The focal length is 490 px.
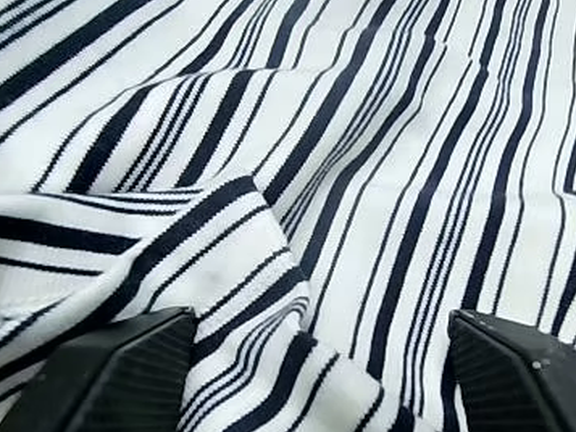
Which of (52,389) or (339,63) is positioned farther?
(339,63)

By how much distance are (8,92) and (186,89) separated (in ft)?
0.12

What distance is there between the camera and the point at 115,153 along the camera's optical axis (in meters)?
0.11

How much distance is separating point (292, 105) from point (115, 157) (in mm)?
46

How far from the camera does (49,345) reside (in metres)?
0.08

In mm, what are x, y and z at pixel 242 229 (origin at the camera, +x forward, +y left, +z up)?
(108, 10, -3)

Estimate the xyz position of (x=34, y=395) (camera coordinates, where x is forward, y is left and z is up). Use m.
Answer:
(0.063, 0.032, -0.023)

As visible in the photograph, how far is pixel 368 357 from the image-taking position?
100mm

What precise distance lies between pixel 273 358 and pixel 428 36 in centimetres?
12.7

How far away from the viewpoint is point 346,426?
83 millimetres

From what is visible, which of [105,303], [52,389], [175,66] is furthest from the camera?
[175,66]

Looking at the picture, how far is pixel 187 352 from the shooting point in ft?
0.29

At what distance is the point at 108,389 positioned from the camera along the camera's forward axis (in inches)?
2.54

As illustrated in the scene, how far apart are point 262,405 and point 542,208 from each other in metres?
0.09

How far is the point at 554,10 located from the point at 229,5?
12.6 centimetres

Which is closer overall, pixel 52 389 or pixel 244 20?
pixel 52 389

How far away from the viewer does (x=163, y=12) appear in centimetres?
14.5

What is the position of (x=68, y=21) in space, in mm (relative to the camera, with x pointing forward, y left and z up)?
(126, 50, 43)

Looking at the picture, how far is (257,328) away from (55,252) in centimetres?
3.9

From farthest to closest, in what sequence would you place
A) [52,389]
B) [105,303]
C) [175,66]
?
[175,66] > [105,303] > [52,389]

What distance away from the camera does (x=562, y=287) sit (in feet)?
0.36

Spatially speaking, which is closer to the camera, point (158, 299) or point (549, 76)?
point (158, 299)

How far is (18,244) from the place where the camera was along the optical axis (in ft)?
0.29
